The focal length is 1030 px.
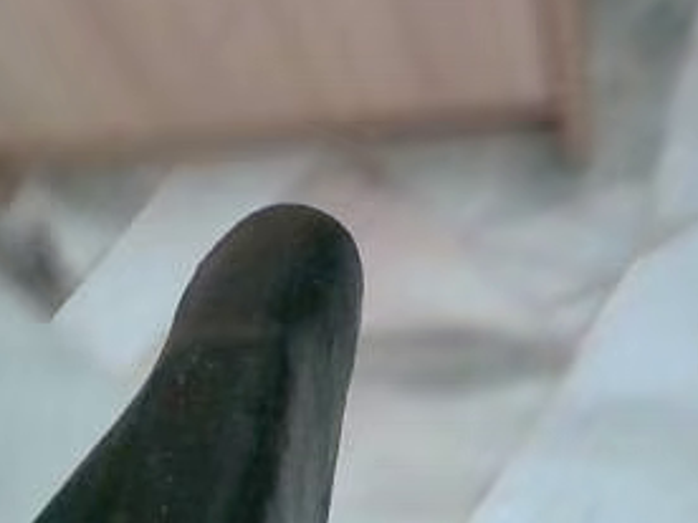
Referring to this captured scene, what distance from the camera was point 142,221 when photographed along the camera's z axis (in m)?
0.962

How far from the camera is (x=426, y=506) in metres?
0.742

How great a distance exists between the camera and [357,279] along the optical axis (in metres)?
0.112

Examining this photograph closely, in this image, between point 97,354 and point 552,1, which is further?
point 97,354

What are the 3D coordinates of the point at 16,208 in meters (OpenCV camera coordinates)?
(-0.310, -0.050, 1.010)

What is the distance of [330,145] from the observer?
957 mm

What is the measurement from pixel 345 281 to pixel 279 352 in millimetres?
29

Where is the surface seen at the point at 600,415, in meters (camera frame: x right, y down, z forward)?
(0.185, 0.114, 0.743)

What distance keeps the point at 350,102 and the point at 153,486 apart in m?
0.782

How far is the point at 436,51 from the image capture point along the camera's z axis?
769 millimetres

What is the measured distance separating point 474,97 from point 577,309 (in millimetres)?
186

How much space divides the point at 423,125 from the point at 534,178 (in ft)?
0.351

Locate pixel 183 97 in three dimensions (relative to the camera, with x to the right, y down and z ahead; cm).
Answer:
(-13.2, -13.3, 85.1)

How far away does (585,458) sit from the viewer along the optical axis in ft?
2.389

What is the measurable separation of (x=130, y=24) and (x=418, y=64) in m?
0.217

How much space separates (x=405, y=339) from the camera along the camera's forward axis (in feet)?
2.694

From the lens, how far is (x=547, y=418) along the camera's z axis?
754mm

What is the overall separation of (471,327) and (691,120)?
269mm

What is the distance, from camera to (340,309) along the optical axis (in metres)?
0.099

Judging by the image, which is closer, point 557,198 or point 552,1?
point 552,1
